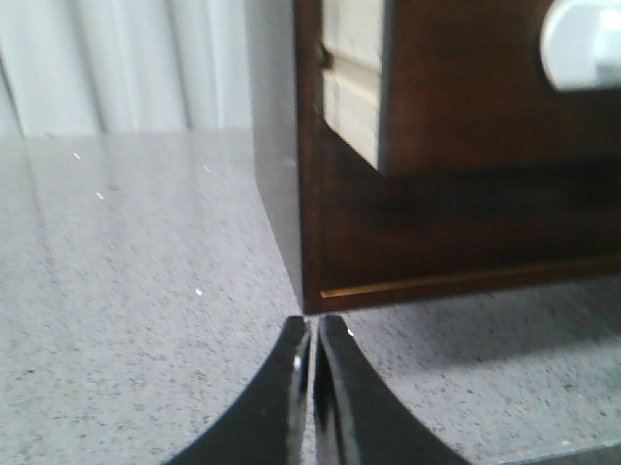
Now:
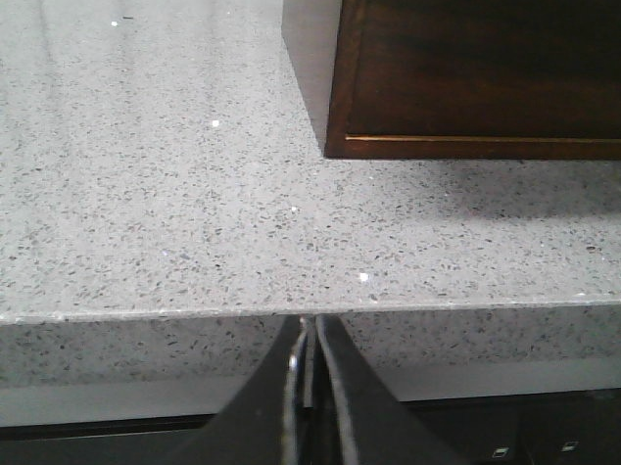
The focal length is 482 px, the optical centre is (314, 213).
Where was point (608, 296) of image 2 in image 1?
[592, 440]
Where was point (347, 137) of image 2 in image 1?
[323, 295]
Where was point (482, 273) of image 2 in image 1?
[467, 432]
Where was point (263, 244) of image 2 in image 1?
hidden
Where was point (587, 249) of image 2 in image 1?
[564, 388]
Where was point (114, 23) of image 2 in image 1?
[101, 196]
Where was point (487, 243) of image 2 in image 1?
[468, 395]
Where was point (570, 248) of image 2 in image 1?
[548, 389]
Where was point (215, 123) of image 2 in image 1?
[200, 293]
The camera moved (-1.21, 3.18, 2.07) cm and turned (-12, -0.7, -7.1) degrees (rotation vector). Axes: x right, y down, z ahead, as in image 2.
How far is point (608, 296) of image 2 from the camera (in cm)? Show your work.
Match in image 1: (592, 440)
Lens distortion: small
With the camera's turn undone = (592, 440) rotated by (12, 0.7, 7.1) degrees = (556, 357)
Disparity in y = 357 - 296 = 61 px
Pixels from centre = 357 - 213 = 144 px
Depth = (focal length * move down - pixels from centre * move ahead) / disparity = (482 * 3.18 - 144 * 2.07) / 61 = (1532.76 - 298.08) / 61 = 1234.68 / 61 = 20.2 cm
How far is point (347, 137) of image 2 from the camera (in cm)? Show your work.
Match in image 1: (323, 295)
Lens distortion: small
With the camera's turn undone = (323, 295) rotated by (12, 0.7, 7.1) degrees = (325, 194)
Disparity in y = 194 - 137 = 57 px
Pixels from centre = 194 - 213 = -19 px
Depth = (focal length * move down - pixels from centre * move ahead) / disparity = (482 * 3.18 - (-19) * 2.07) / 57 = (1532.76 - (-39.33)) / 57 = 1572.09 / 57 = 27.6 cm
